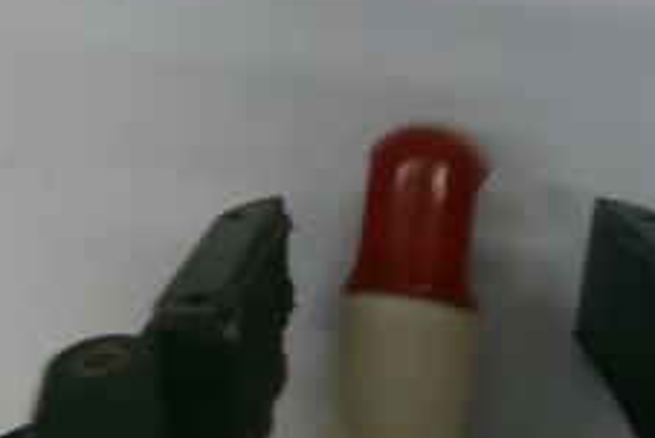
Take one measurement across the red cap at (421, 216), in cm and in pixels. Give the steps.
Physical span ≈ 2.7 cm
Opposite edges: (411, 294), (434, 128)
Span in pixels = √((434 − 411)² + (294 − 128)²) = 168 px
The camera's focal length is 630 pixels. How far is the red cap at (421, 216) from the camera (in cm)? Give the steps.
Distance from the camera = focal length × physical span / span in pixels = 630 × 2.7 / 168 = 10.1 cm
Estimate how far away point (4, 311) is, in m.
0.126
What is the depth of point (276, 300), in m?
0.086
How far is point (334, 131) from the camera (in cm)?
12.8
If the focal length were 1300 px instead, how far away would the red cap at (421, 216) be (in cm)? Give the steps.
Distance from the camera = focal length × physical span / span in pixels = 1300 × 2.7 / 168 = 20.9 cm
